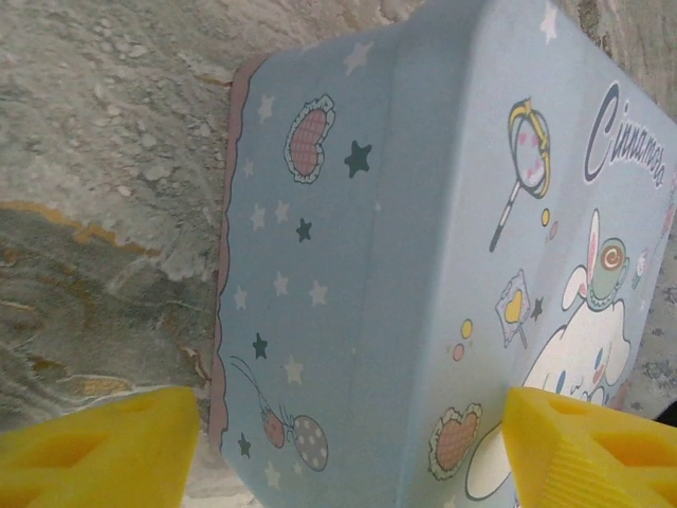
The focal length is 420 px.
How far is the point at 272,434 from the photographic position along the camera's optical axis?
0.327ft

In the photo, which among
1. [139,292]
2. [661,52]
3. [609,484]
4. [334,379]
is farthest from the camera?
[661,52]

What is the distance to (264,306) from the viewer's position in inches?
3.94

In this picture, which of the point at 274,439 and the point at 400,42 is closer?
the point at 400,42

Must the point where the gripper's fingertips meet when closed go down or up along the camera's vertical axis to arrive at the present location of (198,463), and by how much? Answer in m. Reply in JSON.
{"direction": "down", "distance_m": 0.032}

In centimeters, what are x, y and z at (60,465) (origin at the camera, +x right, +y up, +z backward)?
(-4.6, -3.5, -6.9)

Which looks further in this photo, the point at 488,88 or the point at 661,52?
the point at 661,52

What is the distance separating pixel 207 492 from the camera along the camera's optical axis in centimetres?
13.5

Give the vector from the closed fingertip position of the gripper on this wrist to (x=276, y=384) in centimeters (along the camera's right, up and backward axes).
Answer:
(-1.6, 0.4, -0.4)

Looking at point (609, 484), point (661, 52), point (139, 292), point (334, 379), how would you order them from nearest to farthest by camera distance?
1. point (609, 484)
2. point (334, 379)
3. point (139, 292)
4. point (661, 52)

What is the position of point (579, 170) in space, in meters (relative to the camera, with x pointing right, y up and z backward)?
(0.053, 0.018, -0.090)

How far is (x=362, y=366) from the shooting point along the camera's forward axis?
7.7 cm

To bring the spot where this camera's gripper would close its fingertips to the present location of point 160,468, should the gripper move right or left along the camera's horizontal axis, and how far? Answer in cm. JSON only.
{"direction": "left", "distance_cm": 3.5}

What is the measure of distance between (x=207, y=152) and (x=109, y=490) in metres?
0.078

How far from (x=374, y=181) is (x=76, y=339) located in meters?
0.080

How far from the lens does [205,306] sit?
119mm

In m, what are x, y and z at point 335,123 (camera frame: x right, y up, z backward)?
(0.000, 0.025, -0.079)

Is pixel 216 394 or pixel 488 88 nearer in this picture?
pixel 488 88

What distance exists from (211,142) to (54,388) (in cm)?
7.1

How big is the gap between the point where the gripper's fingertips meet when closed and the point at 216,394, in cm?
4.6

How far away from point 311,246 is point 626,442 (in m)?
0.066

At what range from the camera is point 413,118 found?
6.6 cm

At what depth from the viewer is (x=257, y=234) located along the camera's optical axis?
0.331 ft

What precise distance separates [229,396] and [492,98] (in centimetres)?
9.8

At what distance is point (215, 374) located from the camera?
120 millimetres

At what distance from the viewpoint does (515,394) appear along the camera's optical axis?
0.284 ft
